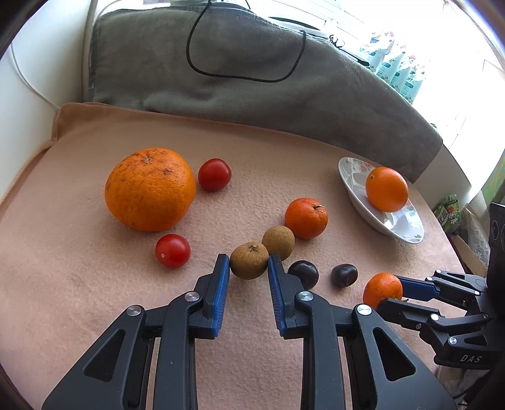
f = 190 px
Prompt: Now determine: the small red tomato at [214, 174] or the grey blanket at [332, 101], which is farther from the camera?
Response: The grey blanket lies farther out.

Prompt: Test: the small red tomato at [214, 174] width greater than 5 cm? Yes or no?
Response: no

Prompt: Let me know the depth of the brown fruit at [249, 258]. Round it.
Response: Roughly 12 cm.

